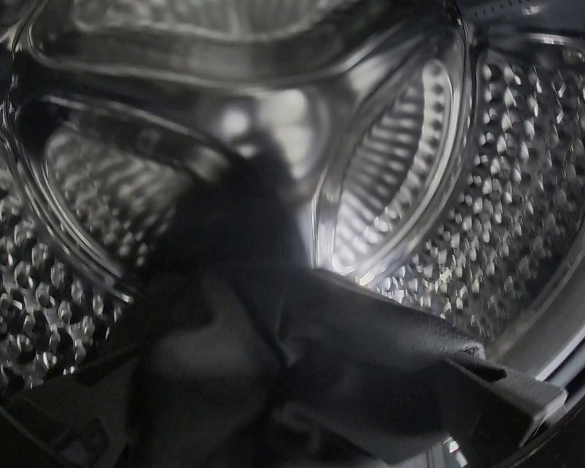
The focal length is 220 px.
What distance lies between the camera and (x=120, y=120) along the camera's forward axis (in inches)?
5.18

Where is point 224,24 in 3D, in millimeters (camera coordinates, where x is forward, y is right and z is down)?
(114, -47, -147)

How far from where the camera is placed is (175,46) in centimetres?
11.3

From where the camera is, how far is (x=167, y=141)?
145mm

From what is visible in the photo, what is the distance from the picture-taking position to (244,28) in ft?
0.387

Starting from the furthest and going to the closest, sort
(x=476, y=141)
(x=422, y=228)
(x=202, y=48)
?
1. (x=422, y=228)
2. (x=476, y=141)
3. (x=202, y=48)

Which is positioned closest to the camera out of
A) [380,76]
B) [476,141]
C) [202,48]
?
[202,48]

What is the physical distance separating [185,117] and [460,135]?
31.7 cm

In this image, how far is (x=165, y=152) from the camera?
0.148 meters

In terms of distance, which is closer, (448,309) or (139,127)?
(139,127)

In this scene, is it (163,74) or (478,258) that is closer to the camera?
(163,74)

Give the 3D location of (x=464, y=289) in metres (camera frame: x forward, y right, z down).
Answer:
(0.228, 0.210, 0.069)

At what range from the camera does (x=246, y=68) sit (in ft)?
0.426

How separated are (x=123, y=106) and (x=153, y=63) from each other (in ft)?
0.131

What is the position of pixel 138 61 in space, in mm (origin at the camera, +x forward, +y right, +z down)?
(112, -111, -123)

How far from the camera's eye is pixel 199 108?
0.137m

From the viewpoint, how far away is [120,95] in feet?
0.397

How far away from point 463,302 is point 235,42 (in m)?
0.343

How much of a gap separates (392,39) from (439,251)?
25.9cm

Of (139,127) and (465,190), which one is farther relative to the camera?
(465,190)

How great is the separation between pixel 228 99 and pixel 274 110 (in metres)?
0.034

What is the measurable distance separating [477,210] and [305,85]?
0.835 ft

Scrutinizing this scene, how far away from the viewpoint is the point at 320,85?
146 mm
